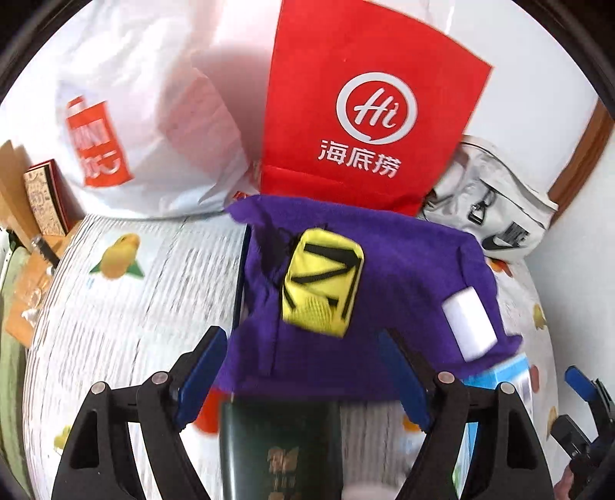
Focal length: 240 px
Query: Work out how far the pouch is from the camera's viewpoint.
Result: 22.7 cm.
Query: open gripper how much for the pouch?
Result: 7.1 cm.
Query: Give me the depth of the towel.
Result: 28.3 cm.
